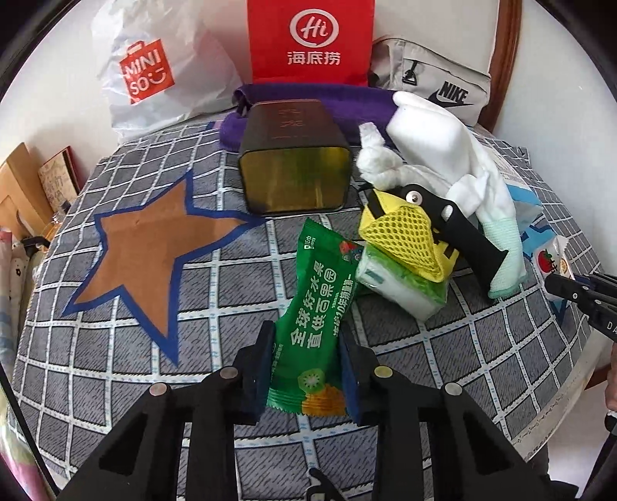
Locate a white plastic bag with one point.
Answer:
[154, 69]

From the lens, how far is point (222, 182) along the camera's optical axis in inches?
8.19

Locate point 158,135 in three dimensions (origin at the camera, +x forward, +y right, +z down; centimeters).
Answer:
(28.7, -23.8, -21.7)

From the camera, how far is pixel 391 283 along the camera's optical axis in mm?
120

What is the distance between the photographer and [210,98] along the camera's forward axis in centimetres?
29.7

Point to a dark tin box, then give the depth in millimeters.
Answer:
(297, 174), 159 millimeters

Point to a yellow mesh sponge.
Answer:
(401, 235)

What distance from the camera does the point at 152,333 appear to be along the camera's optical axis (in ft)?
0.42

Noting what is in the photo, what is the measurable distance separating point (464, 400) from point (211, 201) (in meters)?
0.22

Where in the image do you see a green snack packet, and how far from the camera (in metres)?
(316,285), 0.129 metres

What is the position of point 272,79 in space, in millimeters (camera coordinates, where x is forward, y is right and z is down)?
(336, -60, -351)

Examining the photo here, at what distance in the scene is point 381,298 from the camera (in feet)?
0.49

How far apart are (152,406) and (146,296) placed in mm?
111

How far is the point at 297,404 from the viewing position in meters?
0.10

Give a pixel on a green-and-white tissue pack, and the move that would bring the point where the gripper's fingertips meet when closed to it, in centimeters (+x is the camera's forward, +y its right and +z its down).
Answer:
(397, 289), offset (-1.0, 5.0, -2.3)

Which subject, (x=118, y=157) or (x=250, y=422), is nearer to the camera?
(x=250, y=422)

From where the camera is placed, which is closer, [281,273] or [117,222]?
[281,273]

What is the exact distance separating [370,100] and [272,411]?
496mm

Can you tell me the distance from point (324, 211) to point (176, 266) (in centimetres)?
12.4

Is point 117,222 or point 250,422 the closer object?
point 250,422

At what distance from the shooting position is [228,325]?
0.439 feet

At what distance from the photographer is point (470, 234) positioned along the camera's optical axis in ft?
0.39
